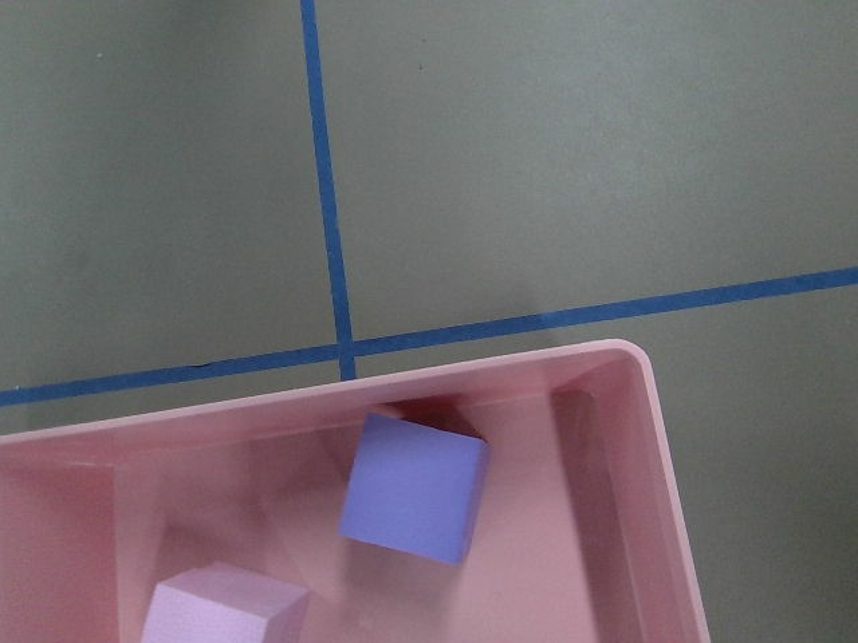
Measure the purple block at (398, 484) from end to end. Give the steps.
Physical size ≈ 6.4 cm
Edge pixels: (351, 473), (477, 504)
Size in the image = √((477 − 351)² + (504 − 473)²) = 130 px
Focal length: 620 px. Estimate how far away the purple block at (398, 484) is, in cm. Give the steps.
Distance from the camera = focal length × physical size ÷ size in the image = 620 × 6.4 ÷ 130 = 30.5 cm
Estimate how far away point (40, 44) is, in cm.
47.0
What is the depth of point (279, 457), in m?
0.379
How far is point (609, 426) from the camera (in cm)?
34.0
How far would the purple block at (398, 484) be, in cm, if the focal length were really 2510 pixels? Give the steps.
Distance from the camera = focal length × physical size ÷ size in the image = 2510 × 6.4 ÷ 130 = 123.6 cm
